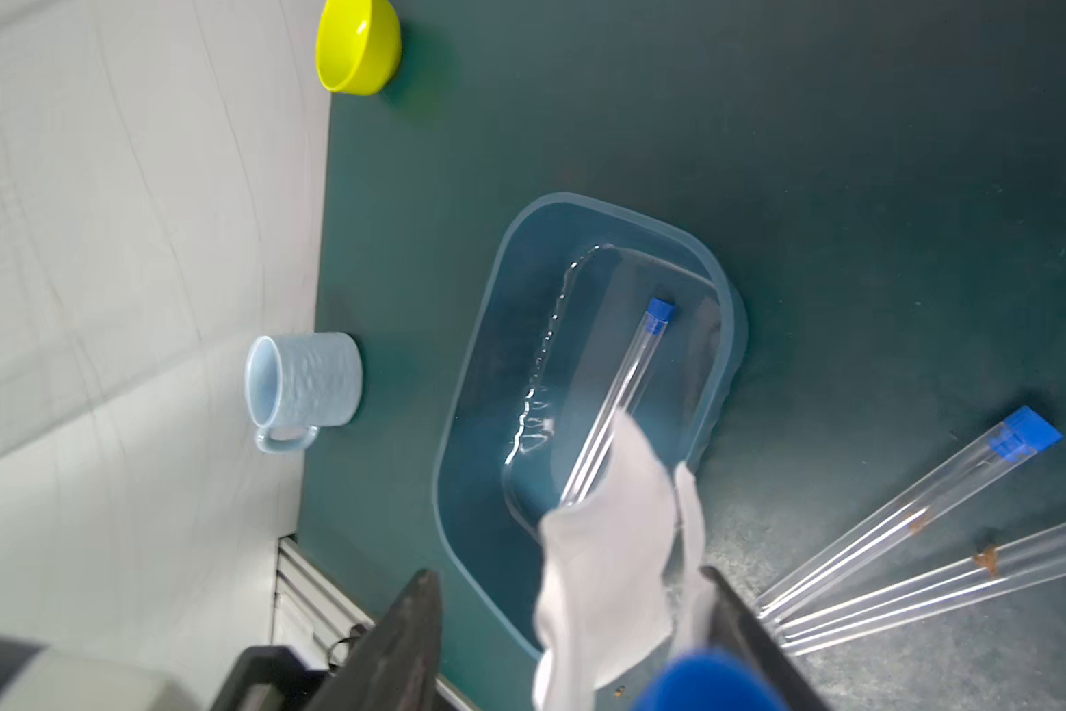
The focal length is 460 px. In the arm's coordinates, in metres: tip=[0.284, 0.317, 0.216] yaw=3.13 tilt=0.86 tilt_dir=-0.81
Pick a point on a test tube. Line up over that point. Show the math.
Test tube: at (1023, 435)
Where the gripper would land: (794, 471)
Offset right in the image ≈ 0.090 m
Offset up in the image ≈ 0.023 m
Image right, in the arm's axes = (cos(yaw), sin(yaw)) = (cos(3.13), sin(3.13)) = (-1.000, 0.012)
Image up, in the arm's axes = (-sin(yaw), cos(yaw)) = (-0.012, -1.000)
Move = offset right * image right + offset up * image up = 0.090 * (-1.000, 0.012) + 0.023 * (-0.012, -1.000) = (-0.090, -0.022) m
New position = tip + move = (0.284, 0.317) + (-0.090, -0.022) = (0.194, 0.295) m
Length of the move = sqrt((-0.090)^2 + (-0.022)^2) = 0.093 m
Lined up to begin with (within 0.02 m)? 0.093 >= 0.02, so no
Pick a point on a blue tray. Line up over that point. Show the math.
Blue tray: at (590, 258)
Where the gripper would land: (794, 471)
Offset right in the image ≈ -0.127 m
Offset up in the image ≈ 0.130 m
Image right, in the arm's axes = (cos(yaw), sin(yaw)) = (cos(3.13), sin(3.13)) = (-1.000, 0.012)
Image up, in the arm's axes = (-sin(yaw), cos(yaw)) = (-0.012, -1.000)
Move = offset right * image right + offset up * image up = -0.127 * (-1.000, 0.012) + 0.130 * (-0.012, -1.000) = (0.125, -0.132) m
New position = tip + move = (0.284, 0.317) + (0.125, -0.132) = (0.409, 0.185) m
Length of the move = sqrt(0.125^2 + (-0.132)^2) = 0.182 m
Lined up to begin with (within 0.02 m)? 0.182 >= 0.02, so no
